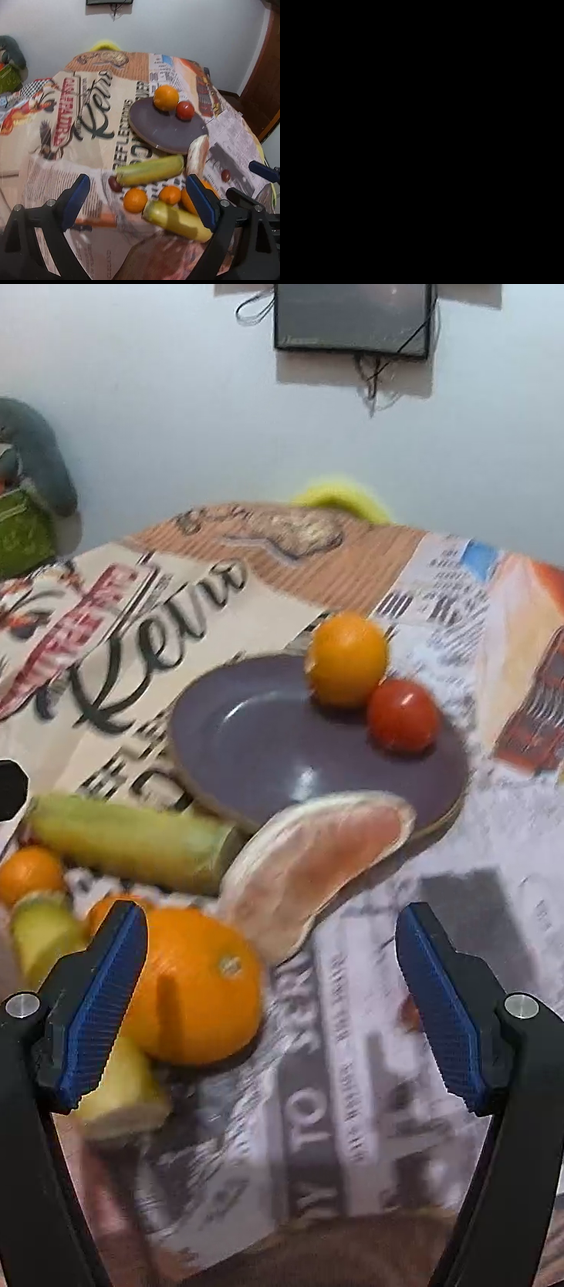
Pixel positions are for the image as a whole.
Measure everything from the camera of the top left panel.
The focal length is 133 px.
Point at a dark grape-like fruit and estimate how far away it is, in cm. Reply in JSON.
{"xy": [115, 184], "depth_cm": 19.1}
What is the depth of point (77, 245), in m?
0.125
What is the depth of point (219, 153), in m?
0.273
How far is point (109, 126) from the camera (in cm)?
28.0
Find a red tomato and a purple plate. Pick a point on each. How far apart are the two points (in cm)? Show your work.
Red tomato: at (185, 110), depth ≈ 30.4 cm
Purple plate: at (164, 129), depth ≈ 29.2 cm
Offset across the image ≈ 7.4 cm
Depth offset = 30.4 − 29.2 = 1.2 cm
Straight-line distance = √(offset across the image² + depth offset²) = √(7.4² + 1.2²) = 7.5 cm
